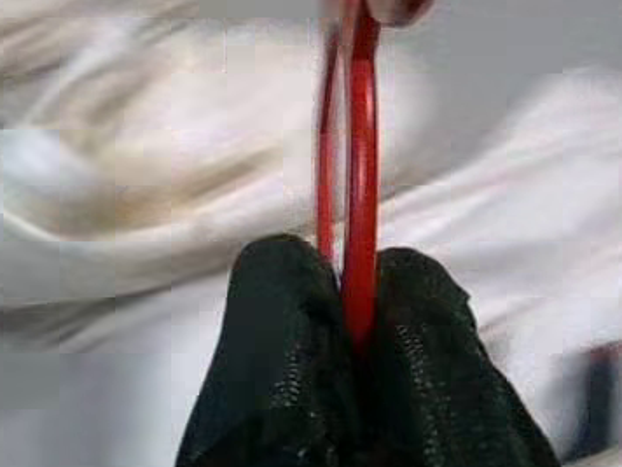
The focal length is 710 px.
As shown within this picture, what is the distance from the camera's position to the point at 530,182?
0.343m

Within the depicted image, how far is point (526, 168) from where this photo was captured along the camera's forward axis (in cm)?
36.2

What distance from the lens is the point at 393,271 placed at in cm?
8.5

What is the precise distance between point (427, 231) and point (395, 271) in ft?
0.739

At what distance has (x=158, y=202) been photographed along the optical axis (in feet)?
1.043

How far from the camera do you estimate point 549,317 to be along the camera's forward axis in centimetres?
27.8

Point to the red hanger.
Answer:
(357, 91)

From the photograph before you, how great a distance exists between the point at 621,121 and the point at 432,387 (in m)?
0.390

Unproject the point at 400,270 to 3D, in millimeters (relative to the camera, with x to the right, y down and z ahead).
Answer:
(11, 4, 85)

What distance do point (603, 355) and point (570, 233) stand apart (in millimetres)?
62

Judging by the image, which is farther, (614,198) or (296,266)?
(614,198)

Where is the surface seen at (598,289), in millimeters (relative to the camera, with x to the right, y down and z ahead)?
(113, 22, 285)

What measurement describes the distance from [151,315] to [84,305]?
0.036 meters

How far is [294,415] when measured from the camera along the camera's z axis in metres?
0.061

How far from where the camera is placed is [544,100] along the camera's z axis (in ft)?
1.438

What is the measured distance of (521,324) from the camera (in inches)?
10.86

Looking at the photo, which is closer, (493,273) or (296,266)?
(296,266)

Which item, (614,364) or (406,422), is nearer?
(406,422)
